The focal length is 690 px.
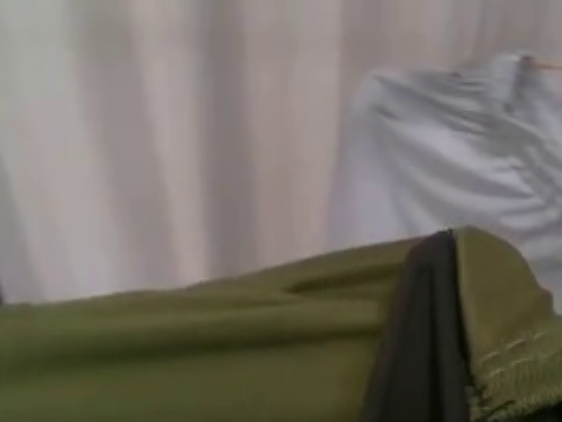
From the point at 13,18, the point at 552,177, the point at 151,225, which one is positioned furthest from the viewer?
the point at 151,225

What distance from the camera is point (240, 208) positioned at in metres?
1.300

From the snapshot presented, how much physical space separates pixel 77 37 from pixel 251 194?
378mm

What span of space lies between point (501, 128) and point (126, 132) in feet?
2.635

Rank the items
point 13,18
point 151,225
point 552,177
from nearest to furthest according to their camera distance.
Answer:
1. point 552,177
2. point 13,18
3. point 151,225

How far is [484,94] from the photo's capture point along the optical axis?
0.518 m

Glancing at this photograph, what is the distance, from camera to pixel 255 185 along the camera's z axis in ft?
4.177

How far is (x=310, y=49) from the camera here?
3.685 feet

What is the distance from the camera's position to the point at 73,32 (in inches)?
43.21

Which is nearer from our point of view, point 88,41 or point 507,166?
point 507,166

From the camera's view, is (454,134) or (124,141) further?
(124,141)

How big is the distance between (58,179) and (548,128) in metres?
0.938

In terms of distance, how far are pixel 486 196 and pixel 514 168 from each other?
0.118 feet

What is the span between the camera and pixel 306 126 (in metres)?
1.204

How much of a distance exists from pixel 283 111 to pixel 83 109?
314 mm

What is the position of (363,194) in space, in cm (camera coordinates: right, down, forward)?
(8.2, -1.6, 66.5)

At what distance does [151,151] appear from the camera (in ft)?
4.007

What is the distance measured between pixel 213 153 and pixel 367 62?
0.307m

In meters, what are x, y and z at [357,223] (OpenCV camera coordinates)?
(0.078, 0.014, 0.683)

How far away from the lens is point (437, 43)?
112.1cm

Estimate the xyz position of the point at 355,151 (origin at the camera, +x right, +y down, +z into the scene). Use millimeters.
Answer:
(72, -55, 648)

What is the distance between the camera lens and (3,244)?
131.2 cm
